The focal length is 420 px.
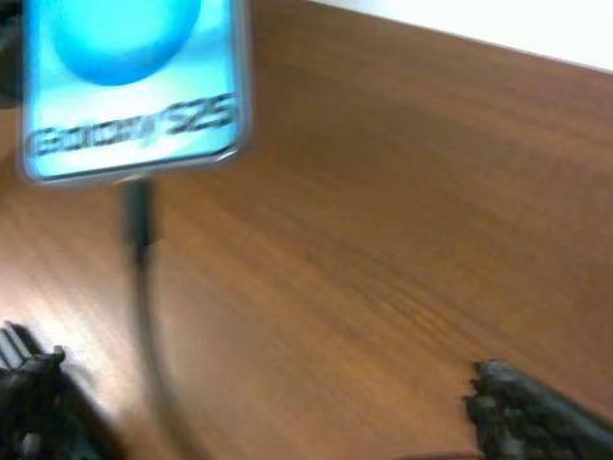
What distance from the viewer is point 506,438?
0.284ft

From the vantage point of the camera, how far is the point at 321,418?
1.402ft

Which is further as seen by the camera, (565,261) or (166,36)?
(565,261)

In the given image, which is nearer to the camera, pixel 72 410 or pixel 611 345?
pixel 611 345

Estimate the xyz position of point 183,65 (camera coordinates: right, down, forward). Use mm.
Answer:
(-36, -48, 117)

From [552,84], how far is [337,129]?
0.923ft

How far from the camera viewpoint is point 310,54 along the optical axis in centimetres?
70.9

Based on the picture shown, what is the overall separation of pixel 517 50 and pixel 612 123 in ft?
0.54

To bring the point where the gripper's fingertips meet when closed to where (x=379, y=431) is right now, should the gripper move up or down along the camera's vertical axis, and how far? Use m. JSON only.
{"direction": "down", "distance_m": 0.162}

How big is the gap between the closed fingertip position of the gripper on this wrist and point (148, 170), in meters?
0.07

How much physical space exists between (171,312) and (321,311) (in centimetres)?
19.4

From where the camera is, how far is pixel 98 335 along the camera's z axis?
1.728ft

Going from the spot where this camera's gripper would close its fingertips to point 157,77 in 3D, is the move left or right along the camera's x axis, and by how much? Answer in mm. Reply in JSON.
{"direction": "left", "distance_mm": 34}

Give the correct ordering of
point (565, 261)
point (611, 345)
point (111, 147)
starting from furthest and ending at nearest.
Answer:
1. point (565, 261)
2. point (611, 345)
3. point (111, 147)

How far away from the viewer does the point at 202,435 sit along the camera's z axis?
0.44 meters

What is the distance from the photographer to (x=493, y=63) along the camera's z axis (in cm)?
61.1

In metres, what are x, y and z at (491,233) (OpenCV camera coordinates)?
(0.206, 0.004, 0.490)

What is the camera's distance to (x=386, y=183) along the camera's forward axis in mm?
550

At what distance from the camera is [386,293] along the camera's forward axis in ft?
1.57

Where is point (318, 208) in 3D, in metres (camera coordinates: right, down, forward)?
(0.014, -0.028, 0.553)

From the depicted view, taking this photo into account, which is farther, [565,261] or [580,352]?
[565,261]

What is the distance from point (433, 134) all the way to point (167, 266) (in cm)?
40.1

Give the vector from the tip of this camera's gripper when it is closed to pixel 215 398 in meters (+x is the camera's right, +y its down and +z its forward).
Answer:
(-0.093, 0.154, 0.364)

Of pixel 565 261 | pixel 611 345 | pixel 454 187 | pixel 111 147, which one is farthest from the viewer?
pixel 454 187

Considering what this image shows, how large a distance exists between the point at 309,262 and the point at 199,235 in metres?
0.17

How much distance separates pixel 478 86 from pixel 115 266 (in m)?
0.57

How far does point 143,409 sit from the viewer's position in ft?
1.53
